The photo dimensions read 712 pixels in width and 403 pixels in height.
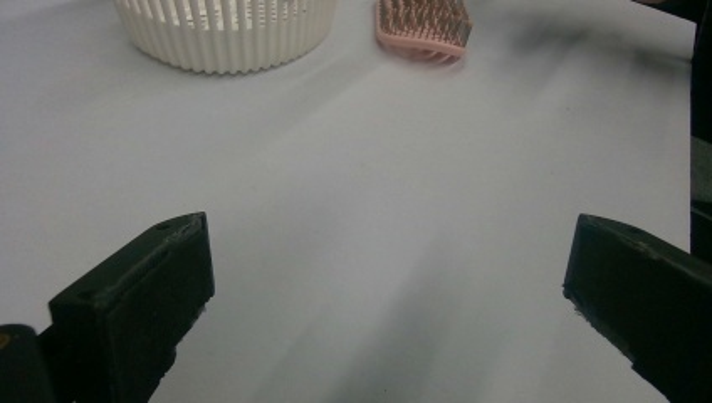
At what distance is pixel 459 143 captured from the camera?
0.741 feet

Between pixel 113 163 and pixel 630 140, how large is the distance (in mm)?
325

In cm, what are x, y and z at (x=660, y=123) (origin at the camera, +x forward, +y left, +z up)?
(27.7, -23.3, 6.0)

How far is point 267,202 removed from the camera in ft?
0.579

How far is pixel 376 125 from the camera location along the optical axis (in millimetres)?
225

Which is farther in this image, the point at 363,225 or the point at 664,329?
the point at 363,225

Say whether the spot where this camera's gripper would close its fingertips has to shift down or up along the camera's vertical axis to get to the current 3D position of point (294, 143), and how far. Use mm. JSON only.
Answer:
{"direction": "up", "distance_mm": 40}

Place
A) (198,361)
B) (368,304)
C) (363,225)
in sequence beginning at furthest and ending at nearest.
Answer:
1. (363,225)
2. (368,304)
3. (198,361)

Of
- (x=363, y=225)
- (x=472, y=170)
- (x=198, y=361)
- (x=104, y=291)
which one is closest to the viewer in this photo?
(x=104, y=291)

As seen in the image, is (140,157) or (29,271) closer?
(29,271)

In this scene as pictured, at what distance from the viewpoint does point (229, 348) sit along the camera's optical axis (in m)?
0.133

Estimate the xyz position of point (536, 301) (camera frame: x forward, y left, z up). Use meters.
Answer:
(0.165, -0.082, -0.045)

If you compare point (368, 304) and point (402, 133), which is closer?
point (368, 304)

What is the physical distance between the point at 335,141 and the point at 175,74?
0.111 metres

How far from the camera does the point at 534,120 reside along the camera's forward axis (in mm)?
255

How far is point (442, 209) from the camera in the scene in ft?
0.626

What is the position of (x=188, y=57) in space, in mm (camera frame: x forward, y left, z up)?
(215, 99, 85)

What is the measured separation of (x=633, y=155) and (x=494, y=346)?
18.9 cm

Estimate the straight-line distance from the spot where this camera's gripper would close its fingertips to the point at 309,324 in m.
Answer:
0.058

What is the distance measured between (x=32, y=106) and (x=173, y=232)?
0.612 feet

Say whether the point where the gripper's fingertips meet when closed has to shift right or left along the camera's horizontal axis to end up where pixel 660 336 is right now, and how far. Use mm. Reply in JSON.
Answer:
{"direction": "right", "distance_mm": 47}

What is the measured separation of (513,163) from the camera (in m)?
0.222

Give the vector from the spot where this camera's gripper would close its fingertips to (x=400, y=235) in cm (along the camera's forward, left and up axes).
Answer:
(6.3, -1.2, -0.9)

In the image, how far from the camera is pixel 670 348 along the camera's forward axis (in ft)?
0.215

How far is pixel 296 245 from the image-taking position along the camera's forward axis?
0.538 feet

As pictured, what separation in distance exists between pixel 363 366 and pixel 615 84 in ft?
1.043

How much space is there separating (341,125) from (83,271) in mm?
145
